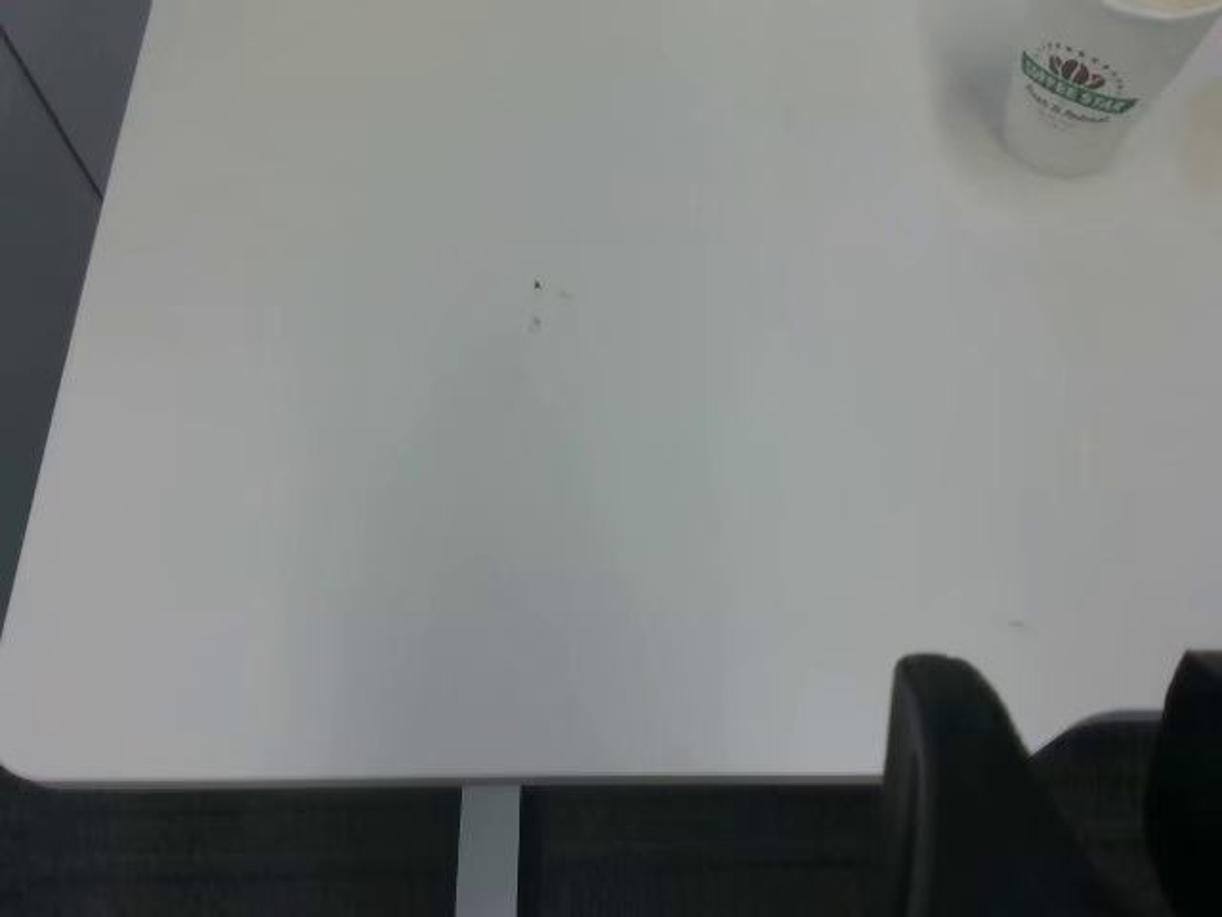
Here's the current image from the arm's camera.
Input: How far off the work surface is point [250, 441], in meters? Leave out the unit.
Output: 0.000
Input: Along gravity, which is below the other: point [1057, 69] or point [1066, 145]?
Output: point [1066, 145]
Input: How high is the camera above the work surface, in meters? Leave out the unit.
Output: 0.476
